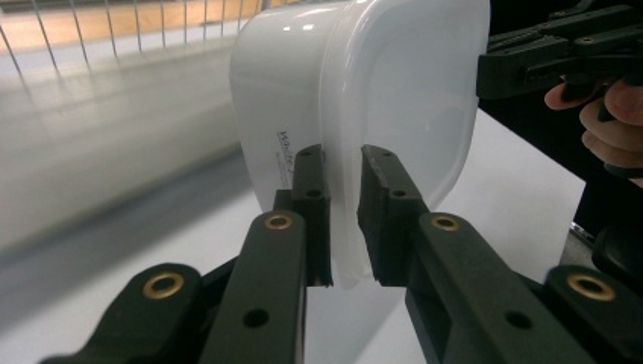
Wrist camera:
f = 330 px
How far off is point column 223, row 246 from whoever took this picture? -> 24.8 cm
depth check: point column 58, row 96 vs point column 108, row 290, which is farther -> Point column 58, row 96
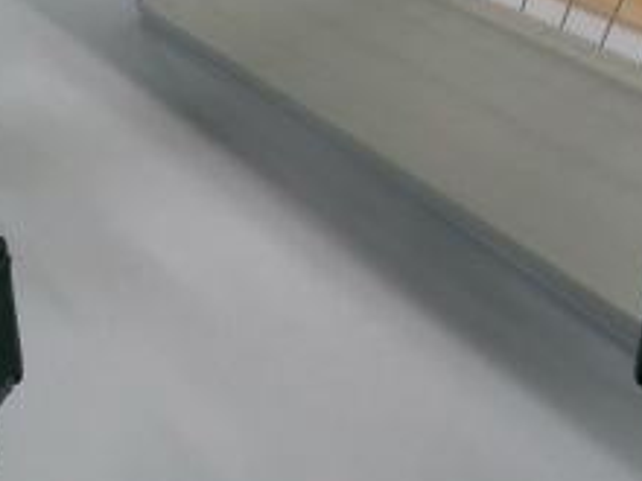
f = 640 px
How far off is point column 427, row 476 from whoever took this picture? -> 22.4 cm
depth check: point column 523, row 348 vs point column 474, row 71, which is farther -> Point column 474, row 71
